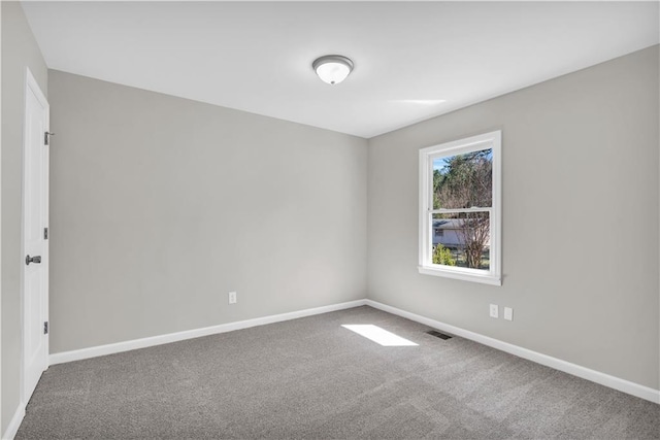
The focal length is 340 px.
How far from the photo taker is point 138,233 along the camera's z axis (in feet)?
10.5

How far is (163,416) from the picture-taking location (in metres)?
2.09

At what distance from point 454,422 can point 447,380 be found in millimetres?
552

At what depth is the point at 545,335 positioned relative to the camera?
9.58 ft

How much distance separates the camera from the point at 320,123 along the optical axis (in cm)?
429

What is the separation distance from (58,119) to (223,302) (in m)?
2.26

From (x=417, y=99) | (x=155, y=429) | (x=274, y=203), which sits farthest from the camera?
(x=274, y=203)

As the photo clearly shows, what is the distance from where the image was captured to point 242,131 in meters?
3.83

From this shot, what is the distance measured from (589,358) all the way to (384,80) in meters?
2.84

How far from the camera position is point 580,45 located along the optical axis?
2385mm

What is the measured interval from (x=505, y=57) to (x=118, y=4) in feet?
8.72

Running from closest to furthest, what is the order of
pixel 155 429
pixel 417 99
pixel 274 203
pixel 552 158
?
1. pixel 155 429
2. pixel 552 158
3. pixel 417 99
4. pixel 274 203

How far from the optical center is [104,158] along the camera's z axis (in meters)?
3.03

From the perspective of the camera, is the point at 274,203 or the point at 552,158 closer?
the point at 552,158

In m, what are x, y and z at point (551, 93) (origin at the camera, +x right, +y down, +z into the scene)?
(1.91, -1.10, 2.90)

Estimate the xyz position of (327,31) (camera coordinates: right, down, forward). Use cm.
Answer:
(-2, -127, 226)

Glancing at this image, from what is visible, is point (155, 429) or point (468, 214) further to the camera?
point (468, 214)

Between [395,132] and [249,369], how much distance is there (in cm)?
333

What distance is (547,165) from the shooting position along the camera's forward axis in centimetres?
293

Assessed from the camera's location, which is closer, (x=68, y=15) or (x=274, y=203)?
(x=68, y=15)

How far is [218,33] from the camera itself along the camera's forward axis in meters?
2.27

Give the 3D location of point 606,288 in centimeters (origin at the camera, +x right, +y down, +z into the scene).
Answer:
(213, 52, 258)

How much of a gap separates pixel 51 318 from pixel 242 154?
91.0 inches
